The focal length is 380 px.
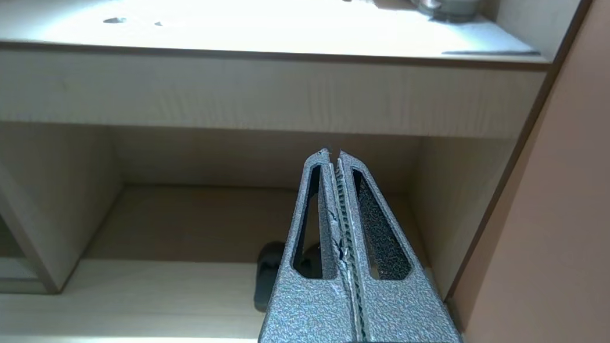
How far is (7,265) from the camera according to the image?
1.09 meters

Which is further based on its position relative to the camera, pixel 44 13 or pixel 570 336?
pixel 44 13

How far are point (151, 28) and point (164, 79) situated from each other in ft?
0.43

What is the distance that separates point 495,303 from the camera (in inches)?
34.11

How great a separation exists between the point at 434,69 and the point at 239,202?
0.95 metres

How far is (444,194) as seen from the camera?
1.15 meters

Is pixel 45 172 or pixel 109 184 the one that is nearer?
pixel 45 172

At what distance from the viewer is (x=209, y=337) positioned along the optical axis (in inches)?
40.30

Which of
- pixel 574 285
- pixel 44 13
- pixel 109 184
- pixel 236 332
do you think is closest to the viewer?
pixel 574 285

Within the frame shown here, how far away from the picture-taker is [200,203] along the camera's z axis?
1.44m

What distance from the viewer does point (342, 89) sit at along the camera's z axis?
2.330 feet

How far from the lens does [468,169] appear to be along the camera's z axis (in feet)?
3.22

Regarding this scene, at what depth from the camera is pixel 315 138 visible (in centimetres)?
139.0

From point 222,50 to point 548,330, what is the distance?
2.576 ft

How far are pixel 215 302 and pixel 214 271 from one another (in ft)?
0.37

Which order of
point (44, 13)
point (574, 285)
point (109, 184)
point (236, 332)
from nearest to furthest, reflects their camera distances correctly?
point (574, 285) < point (44, 13) < point (236, 332) < point (109, 184)

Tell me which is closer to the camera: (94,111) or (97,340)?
(94,111)

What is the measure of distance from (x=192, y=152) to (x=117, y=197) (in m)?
0.34

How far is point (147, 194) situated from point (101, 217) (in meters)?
0.19

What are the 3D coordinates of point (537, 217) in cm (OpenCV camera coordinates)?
(45.1, 9.0, 72.4)

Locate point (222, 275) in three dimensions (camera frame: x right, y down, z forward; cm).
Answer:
(-26.1, 33.0, 118.3)

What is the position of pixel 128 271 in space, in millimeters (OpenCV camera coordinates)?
(-559, 316, 1180)

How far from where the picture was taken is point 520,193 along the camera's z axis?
0.78m
